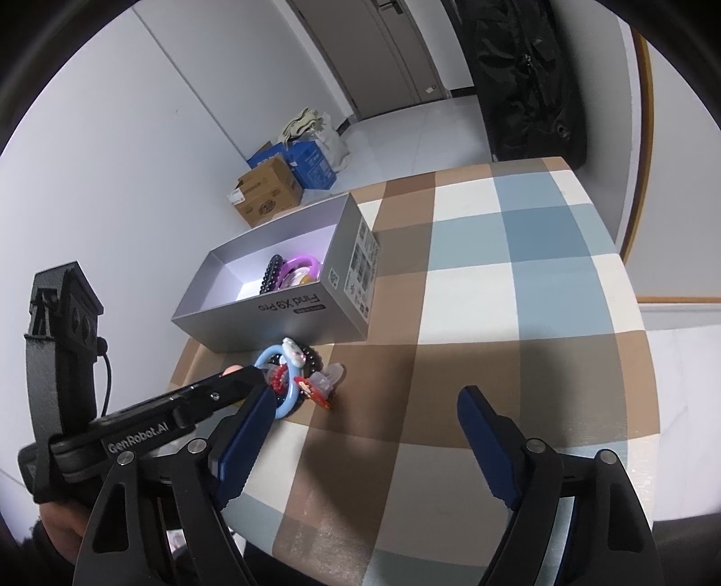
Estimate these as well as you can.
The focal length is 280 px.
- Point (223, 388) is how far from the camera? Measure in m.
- 0.141 meters
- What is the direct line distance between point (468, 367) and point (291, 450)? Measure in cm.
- 12.4 centimeters
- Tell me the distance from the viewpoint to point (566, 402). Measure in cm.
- 11.2 centimeters
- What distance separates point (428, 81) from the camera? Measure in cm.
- 164.4 centimeters
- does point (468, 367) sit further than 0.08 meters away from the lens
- Yes
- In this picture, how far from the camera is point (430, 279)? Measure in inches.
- 7.9 inches
